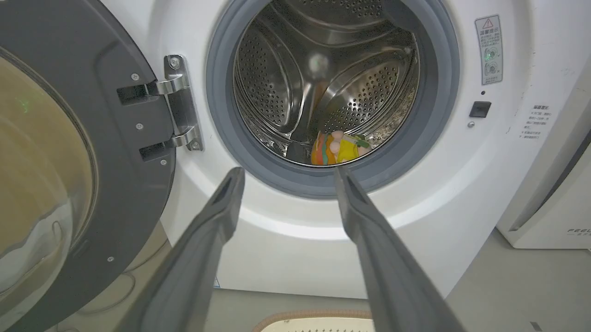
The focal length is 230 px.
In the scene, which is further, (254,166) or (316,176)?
(316,176)

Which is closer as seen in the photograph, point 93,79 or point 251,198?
point 93,79

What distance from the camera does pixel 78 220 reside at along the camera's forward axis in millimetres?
237

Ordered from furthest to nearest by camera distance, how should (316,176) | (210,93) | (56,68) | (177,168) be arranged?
(316,176) > (177,168) > (210,93) > (56,68)

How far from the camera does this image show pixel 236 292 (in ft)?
1.845

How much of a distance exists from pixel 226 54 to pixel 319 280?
1.559 feet

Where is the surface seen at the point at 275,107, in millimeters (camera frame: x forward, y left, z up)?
(724, 58, 169)

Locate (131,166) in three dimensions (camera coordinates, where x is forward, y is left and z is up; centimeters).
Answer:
(28.2, 20.4, -0.8)

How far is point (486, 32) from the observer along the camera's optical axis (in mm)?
254

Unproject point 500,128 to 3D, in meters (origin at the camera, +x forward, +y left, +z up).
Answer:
(0.299, -0.284, 0.044)

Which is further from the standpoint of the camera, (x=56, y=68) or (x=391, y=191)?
(x=391, y=191)

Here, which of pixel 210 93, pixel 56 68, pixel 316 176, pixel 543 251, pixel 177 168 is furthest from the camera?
pixel 543 251

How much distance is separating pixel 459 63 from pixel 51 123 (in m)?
0.453

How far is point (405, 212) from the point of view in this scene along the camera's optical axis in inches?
15.59

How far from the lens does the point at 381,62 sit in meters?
0.637

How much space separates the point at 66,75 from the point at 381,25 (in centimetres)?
64.2

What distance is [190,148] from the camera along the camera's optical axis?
364 millimetres

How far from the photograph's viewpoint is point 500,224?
2.281 feet

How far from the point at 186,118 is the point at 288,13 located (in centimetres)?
43.3

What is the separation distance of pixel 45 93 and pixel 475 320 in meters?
0.847

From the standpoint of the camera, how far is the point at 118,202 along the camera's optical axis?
11.32 inches

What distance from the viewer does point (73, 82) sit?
0.217 m

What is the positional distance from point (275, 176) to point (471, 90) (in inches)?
12.02
